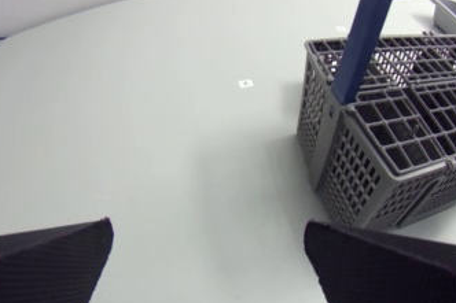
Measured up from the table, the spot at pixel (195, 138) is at 0 mm.
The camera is 264 mm above the table.
